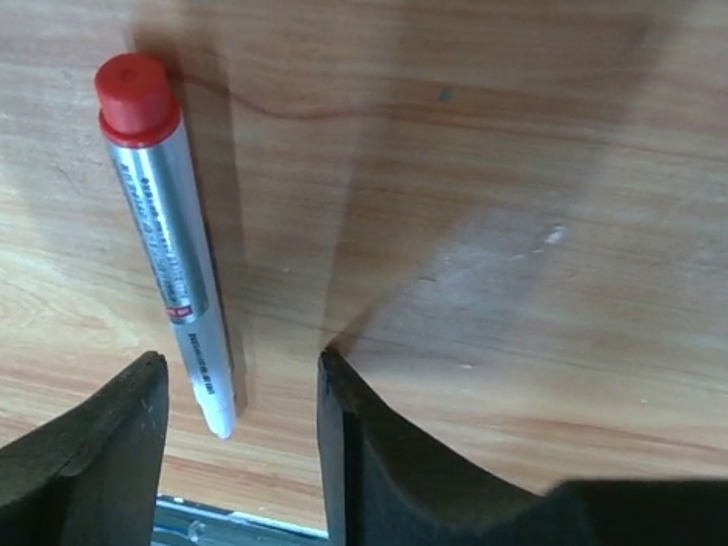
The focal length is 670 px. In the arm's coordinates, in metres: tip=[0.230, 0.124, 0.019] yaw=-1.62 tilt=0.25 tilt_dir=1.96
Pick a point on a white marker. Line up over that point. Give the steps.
White marker: pixel (169, 245)
Going straight down, the gripper lands at: (248, 345)
Error right in the picture ≈ -0.010 m
Error up in the picture ≈ 0.047 m
Picture right, in the arm's axes = (cos(yaw), sin(yaw)) = (cos(-1.62), sin(-1.62)) = (-0.049, -0.999)
Picture up, in the arm's axes = (-sin(yaw), cos(yaw)) = (0.999, -0.049)
Move = error right × picture right + error up × picture up = -0.010 × (-0.049, -0.999) + 0.047 × (0.999, -0.049) = (0.047, 0.008) m
New position = tip + move = (0.230, 0.124) + (0.047, 0.008) = (0.277, 0.132) m
Length of the move = √(0.047² + 0.008²) = 0.048 m
Already lined up (within 0.02 m)? 0.048 ≥ 0.02, so no
